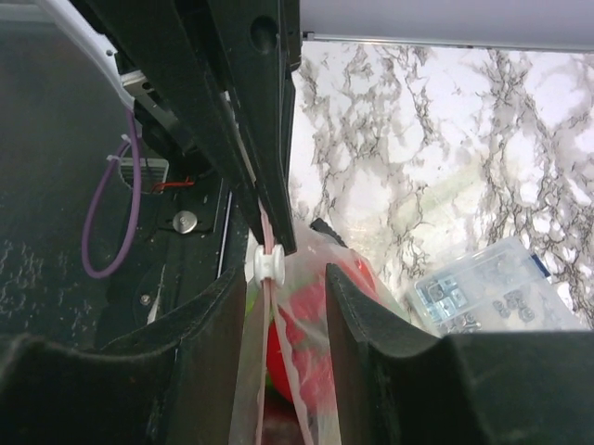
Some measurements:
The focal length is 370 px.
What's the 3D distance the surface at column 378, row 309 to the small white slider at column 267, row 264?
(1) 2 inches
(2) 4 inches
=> (1)
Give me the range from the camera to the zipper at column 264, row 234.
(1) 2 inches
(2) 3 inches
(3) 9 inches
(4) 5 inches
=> (4)
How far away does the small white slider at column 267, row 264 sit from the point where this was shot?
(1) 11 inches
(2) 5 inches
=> (2)
